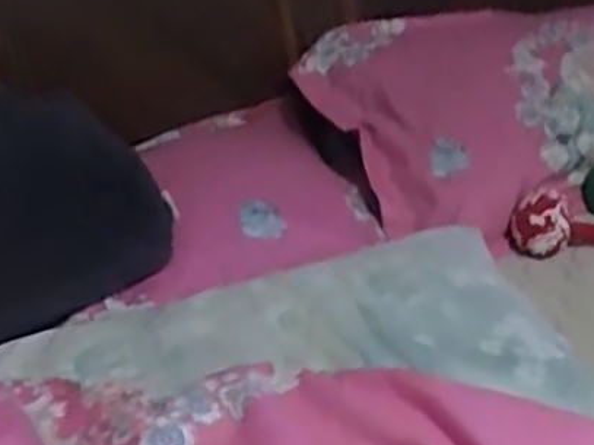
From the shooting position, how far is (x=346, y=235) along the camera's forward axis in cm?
110.6

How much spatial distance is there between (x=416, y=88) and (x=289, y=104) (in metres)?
0.173

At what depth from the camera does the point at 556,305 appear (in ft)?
3.316

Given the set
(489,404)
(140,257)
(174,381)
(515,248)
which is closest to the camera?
(489,404)

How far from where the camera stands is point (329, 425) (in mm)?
707

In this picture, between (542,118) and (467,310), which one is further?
(542,118)

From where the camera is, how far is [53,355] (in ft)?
3.018

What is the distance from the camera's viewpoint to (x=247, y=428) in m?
0.730

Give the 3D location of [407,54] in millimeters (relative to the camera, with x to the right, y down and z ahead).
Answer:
(152, -230, 1268)

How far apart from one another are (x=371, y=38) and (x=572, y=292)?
467mm

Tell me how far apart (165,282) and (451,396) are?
0.414 metres

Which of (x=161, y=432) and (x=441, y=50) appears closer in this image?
(x=161, y=432)

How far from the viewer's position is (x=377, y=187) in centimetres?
113.5

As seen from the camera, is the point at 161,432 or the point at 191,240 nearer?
the point at 161,432

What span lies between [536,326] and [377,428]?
0.811 feet

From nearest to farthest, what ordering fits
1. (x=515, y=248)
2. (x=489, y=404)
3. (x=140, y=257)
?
1. (x=489, y=404)
2. (x=515, y=248)
3. (x=140, y=257)

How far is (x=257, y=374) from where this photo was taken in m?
0.796

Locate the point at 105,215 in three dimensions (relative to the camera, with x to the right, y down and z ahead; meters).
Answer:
(-0.244, -0.010, 1.231)

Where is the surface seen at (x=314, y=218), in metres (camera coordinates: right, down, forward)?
(0.021, -0.005, 1.116)

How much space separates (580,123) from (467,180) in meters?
0.163

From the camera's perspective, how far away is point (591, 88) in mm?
1196

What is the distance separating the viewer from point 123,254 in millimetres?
1283

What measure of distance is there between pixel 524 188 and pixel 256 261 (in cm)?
33.6
